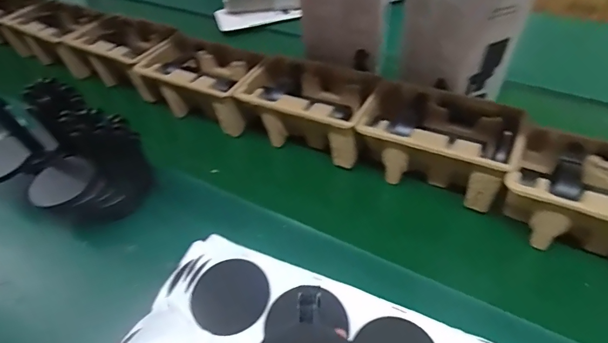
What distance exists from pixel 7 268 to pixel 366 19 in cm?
75.6

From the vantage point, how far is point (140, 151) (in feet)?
2.017

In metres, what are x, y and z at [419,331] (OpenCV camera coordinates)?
(0.126, 0.174, 0.433)

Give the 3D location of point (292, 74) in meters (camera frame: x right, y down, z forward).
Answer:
(-0.021, -0.170, 0.700)

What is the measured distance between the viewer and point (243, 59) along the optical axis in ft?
2.484

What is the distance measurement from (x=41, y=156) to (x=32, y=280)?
203mm

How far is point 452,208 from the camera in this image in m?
0.664

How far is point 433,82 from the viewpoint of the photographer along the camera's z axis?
72.0cm

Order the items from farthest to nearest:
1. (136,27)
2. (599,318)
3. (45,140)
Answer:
1. (136,27)
2. (45,140)
3. (599,318)

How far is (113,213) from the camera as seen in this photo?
61.0 centimetres

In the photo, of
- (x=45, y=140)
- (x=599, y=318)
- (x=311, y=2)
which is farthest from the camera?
(x=311, y=2)

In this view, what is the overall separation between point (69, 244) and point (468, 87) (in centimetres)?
70.8

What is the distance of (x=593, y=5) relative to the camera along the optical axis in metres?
1.496

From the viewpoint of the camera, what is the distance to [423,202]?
0.682 meters

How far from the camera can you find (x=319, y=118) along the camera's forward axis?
613 mm

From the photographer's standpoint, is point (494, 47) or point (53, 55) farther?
point (53, 55)

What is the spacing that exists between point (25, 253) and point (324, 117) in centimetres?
54.5

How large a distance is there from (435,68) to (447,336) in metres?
0.474

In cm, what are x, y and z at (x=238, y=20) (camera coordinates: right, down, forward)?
(-18.2, -41.8, 109.8)

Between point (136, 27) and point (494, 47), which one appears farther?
point (136, 27)

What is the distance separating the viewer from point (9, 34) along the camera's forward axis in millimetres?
919

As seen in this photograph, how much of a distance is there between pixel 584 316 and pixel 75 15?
1183 millimetres
